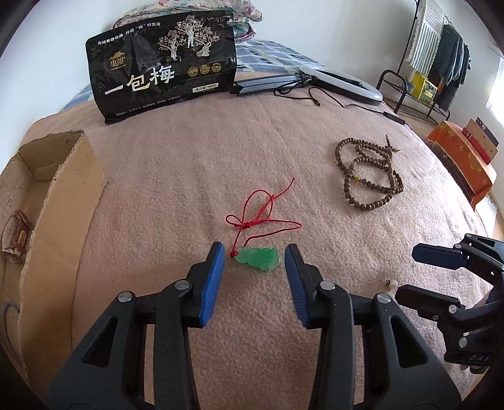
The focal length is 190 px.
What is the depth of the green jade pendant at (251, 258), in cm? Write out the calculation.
Physical span ~ 3.1 cm
Edge pixels: (234, 258), (279, 259)
Apparent span = sqrt((279 - 234)**2 + (259 - 258)**2) = 45 px
Depth = focal length * physical span / apparent span = 190 * 3.1 / 45 = 13.1 cm
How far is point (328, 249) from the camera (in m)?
0.141
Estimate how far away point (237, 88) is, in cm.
27.7
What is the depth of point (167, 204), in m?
0.152
